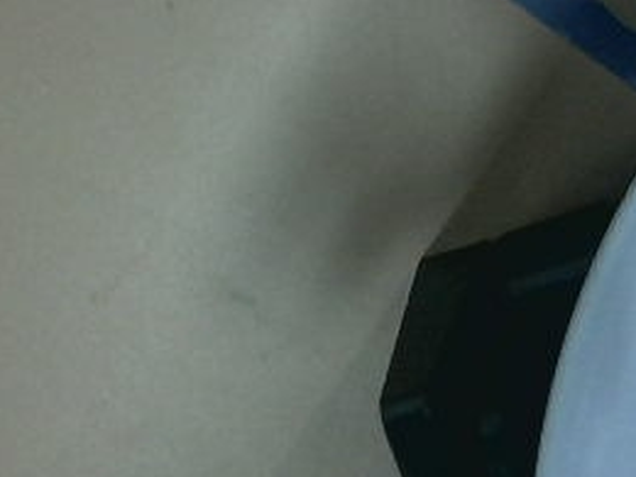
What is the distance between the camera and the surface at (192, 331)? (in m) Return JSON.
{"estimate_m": 0.248}
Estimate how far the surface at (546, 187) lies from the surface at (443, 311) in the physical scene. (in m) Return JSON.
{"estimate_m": 0.039}
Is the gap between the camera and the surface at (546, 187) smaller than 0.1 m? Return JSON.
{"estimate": false}
